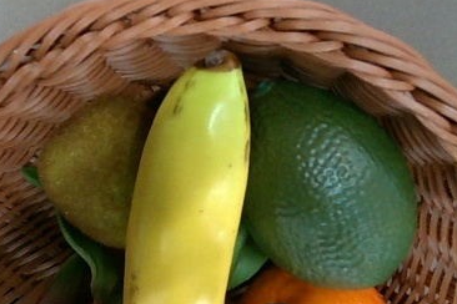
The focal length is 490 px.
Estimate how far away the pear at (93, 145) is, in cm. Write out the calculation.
Physical span ~ 5.0 cm
Endpoints: (76, 225), (104, 99)
Apparent span = sqrt((104 - 76)**2 + (225 - 99)**2) = 129 px
Depth = focal length * physical span / apparent span = 490 * 5.0 / 129 = 19.0 cm
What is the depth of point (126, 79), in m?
0.194
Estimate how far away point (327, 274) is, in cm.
17.2
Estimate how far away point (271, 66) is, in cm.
17.5
